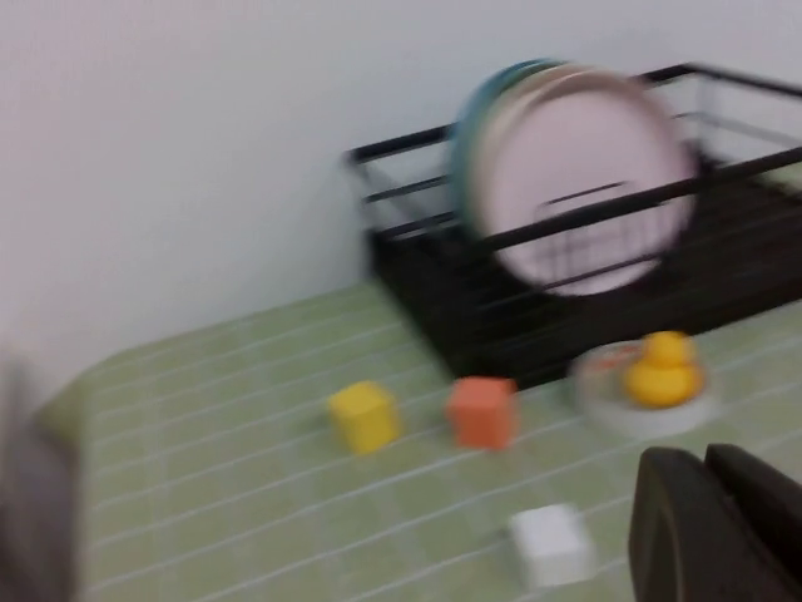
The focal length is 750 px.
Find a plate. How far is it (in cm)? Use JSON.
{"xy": [585, 141], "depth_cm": 65.1}
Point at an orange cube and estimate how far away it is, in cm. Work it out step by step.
Location: (480, 410)
Edges: (479, 446), (481, 377)
Apparent span = √((481 − 479)² + (446 − 377)²) = 69 px
Physical span ≈ 5.0 cm
Distance = focal length × physical span / apparent span = 750 × 5.0 / 69 = 54.3 cm
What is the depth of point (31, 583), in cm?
83.2
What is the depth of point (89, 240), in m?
0.736
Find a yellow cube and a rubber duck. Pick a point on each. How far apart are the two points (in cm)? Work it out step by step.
Yellow cube: pixel (364, 408), depth ≈ 55.3 cm
Rubber duck: pixel (664, 379), depth ≈ 53.7 cm
Difference in the image plane ≈ 21.4 cm
Depth difference = 55.3 − 53.7 = 1.6 cm
Distance = √(difference in the image plane² + depth difference²) = √(21.4² + 1.6²) = 21.5 cm
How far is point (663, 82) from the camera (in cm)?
82.0
